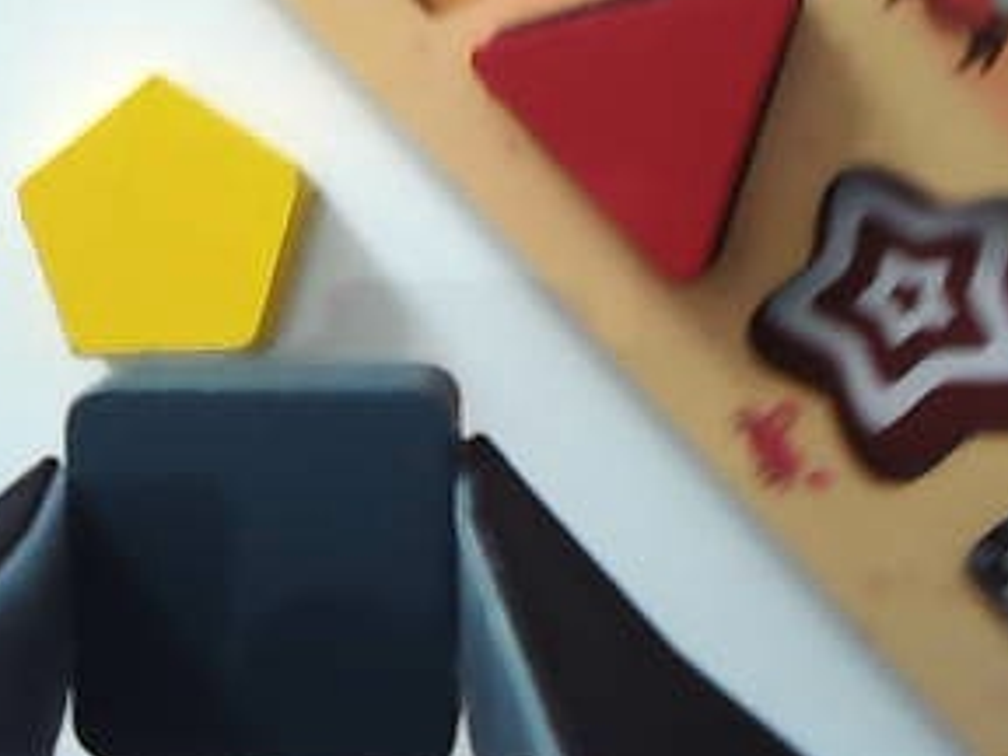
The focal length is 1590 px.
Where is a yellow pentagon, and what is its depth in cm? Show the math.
Pixel: (166, 225)
Edges: (23, 220), (309, 211)
Size in the image = sqrt((309 - 23)^2 + (220 - 211)^2) = 286 px
Actual size ≈ 3.5 cm
Distance from the camera = focal length * actual size / size in the image = 1590 * 3.5 / 286 = 19.5 cm
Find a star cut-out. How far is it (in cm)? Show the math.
Pixel: (922, 313)
Edges: (896, 175), (927, 475)
Size in the image = sqrt((927 - 896)^2 + (475 - 175)^2) = 302 px
Actual size ≈ 3.3 cm
Distance from the camera = focal length * actual size / size in the image = 1590 * 3.3 / 302 = 17.4 cm
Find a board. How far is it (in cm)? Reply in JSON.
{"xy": [372, 26], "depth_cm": 19.0}
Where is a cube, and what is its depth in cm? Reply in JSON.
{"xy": [260, 568], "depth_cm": 11.4}
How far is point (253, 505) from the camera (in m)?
0.114
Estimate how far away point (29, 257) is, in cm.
20.2
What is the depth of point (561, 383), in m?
0.190
